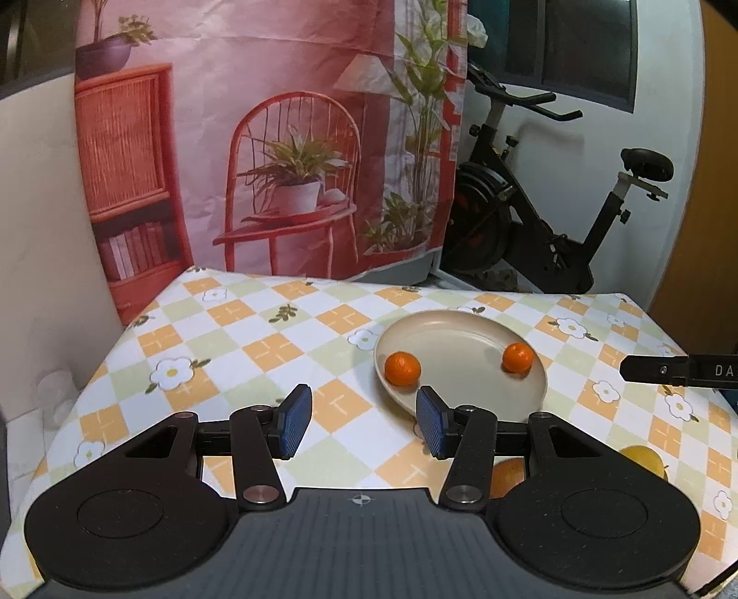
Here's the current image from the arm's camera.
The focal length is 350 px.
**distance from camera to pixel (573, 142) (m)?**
In this image, the depth of pixel (573, 142) is roughly 1.152 m.

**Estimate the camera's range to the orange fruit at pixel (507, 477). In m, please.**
The z-distance from the camera to the orange fruit at pixel (507, 477) is 0.208 m.

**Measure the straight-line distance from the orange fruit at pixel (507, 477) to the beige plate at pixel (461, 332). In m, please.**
The orange fruit at pixel (507, 477) and the beige plate at pixel (461, 332) are 0.243 m apart.

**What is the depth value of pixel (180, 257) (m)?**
The camera's distance to pixel (180, 257) comes out to 0.718 m.

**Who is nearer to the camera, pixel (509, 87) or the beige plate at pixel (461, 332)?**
Pixel (509, 87) and the beige plate at pixel (461, 332) differ in depth, and the closer of them is the beige plate at pixel (461, 332).

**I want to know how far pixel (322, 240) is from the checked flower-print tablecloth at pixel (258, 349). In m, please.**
The distance of pixel (322, 240) from the checked flower-print tablecloth at pixel (258, 349) is about 0.659 m.

